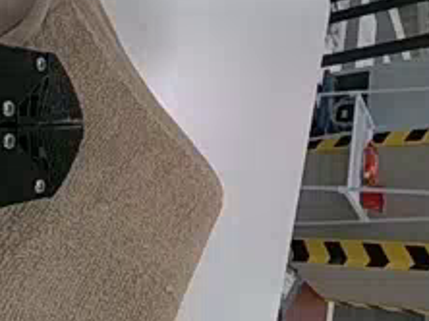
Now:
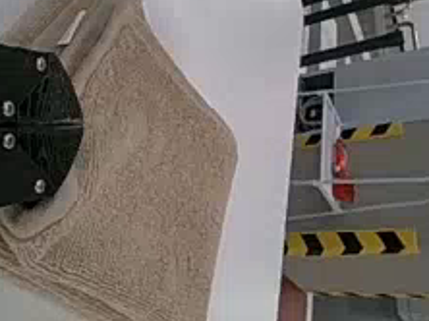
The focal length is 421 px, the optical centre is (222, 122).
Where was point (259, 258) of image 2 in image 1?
[248, 306]
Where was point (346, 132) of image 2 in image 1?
[379, 136]
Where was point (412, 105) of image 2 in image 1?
out of view
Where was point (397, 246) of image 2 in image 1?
[426, 263]
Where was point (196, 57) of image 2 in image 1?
[175, 55]
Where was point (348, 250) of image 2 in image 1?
[373, 263]
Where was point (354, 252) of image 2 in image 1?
[379, 265]
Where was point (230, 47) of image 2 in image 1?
[228, 44]
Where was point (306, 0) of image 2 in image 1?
out of view
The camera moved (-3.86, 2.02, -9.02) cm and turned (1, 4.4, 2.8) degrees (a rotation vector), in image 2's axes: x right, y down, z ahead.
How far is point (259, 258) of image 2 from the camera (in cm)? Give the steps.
In image 1: (248, 306)
Lens distortion: small
Corrected for the turn = (248, 306) rotated by (-1, -4.4, -2.8) degrees = (225, 314)
Parallax in y = 314 - 258 = 56 px
Pixels from centre = 314 - 122 = 192 px
Depth = (focal length * move down - pixels from centre * move ahead) / parallax = (421 * 2.02 - 192 * (-9.02)) / 56 = (850.42 - (-1731.84)) / 56 = 2582.26 / 56 = 46.1 cm
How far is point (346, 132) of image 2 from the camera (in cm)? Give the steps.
In image 1: (379, 136)
Lens distortion: small
Corrected for the turn = (379, 136) rotated by (-1, -4.4, -2.8) degrees = (344, 136)
Parallax in y = 136 - 132 = 4 px, too small to triangulate
Depth by eye ≈ 240.4 cm
